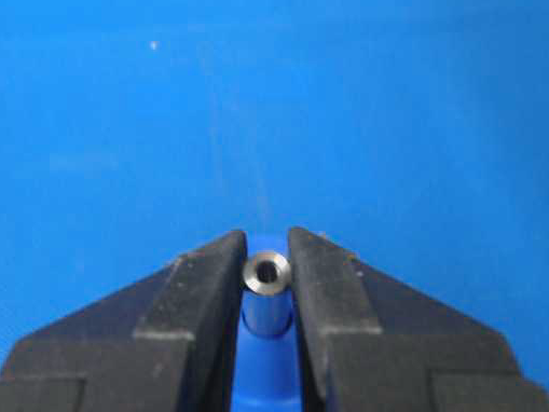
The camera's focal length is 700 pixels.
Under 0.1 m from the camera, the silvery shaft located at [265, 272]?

No

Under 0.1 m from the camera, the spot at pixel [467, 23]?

No

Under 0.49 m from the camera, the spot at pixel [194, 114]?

Yes

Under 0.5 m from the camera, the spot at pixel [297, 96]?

Yes

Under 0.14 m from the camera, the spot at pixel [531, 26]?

No

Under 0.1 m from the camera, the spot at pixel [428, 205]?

No

